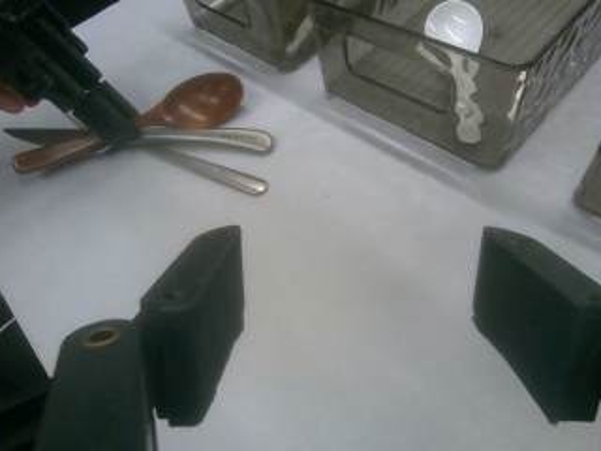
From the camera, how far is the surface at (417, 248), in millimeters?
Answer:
230 millimeters or so.
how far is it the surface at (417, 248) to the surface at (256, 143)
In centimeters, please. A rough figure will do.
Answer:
About 14 centimeters.
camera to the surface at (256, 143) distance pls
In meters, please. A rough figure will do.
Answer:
The surface at (256, 143) sits about 0.30 meters away.
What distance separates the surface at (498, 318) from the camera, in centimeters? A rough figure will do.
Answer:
Around 9 centimeters.
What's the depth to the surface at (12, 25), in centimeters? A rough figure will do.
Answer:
I'd estimate 26 centimeters.
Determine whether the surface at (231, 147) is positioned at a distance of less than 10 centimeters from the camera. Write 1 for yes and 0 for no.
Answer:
0
